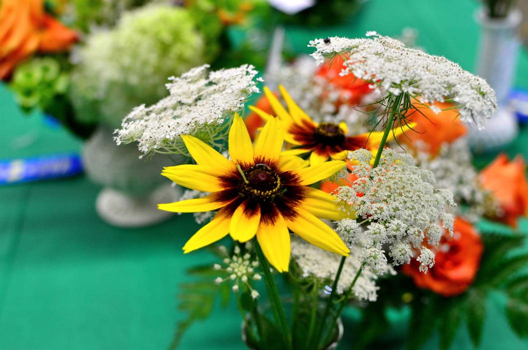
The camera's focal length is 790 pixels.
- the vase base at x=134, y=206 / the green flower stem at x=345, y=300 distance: 0.406 m
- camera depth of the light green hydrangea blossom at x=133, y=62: 0.660 m
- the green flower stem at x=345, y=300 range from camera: 0.438 m
